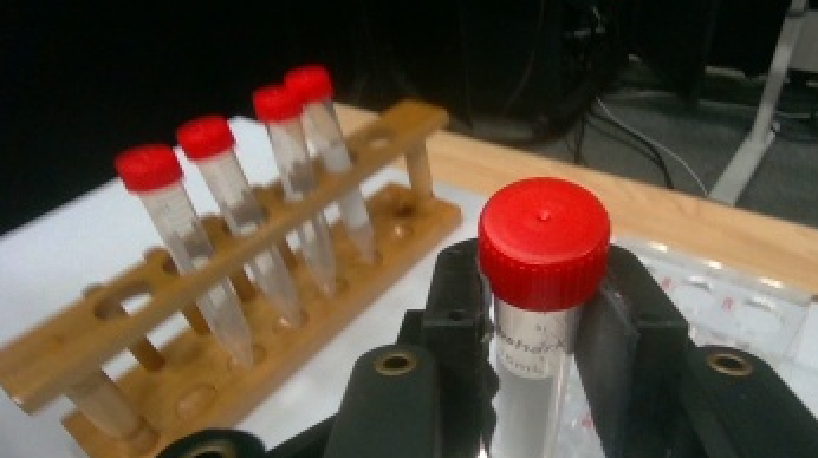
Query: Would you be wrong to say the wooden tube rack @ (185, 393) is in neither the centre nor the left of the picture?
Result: yes
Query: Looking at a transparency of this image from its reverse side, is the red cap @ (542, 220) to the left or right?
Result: left
